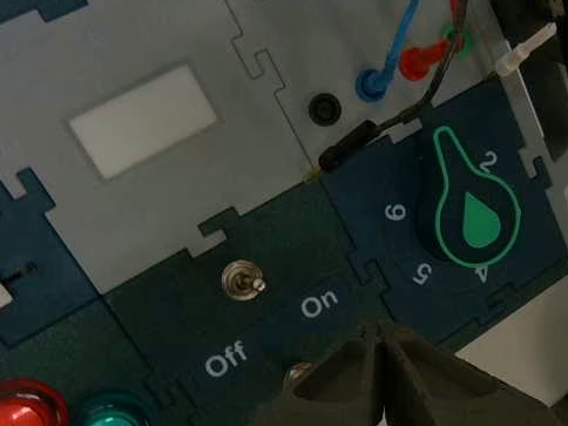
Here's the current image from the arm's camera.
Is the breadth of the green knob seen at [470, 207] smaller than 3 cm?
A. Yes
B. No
B
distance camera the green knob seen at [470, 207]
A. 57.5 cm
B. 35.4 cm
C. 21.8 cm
C
